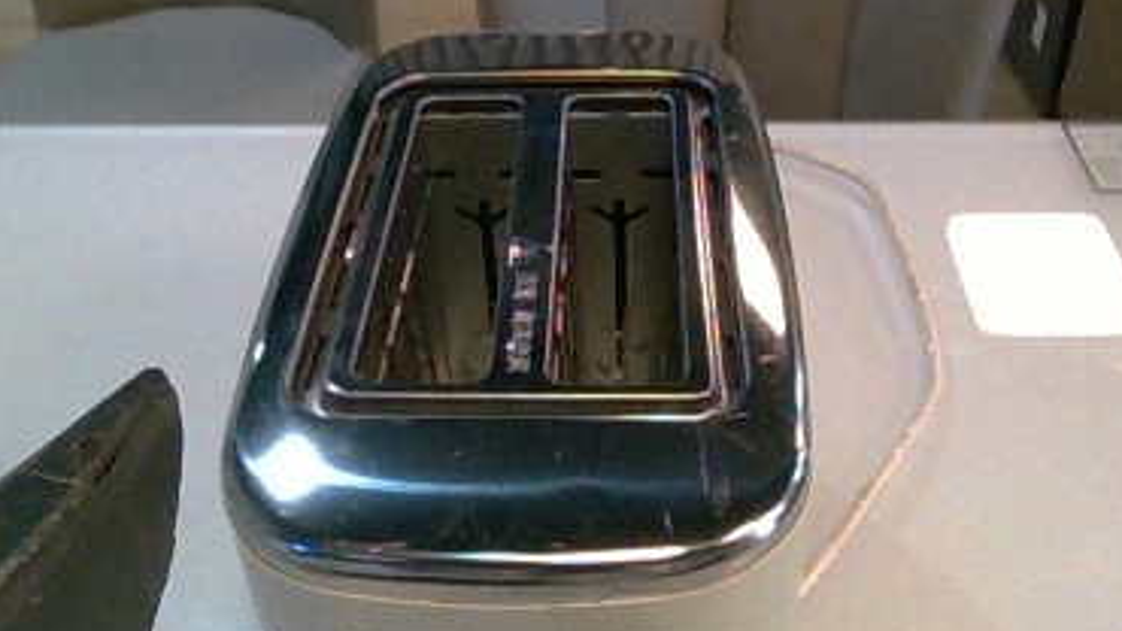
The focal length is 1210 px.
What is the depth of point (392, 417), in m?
0.304
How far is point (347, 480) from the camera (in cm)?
28.8
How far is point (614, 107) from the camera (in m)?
0.432
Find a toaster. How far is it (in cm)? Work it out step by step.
Position in the image: (520, 462)
Opposite edges: (225, 448), (808, 448)
Span in the image = 808 - 225 = 583 px
True span ~ 14.4 cm
Distance = focal length * true span / span in the image = 1210 * 14.4 / 583 = 29.9 cm
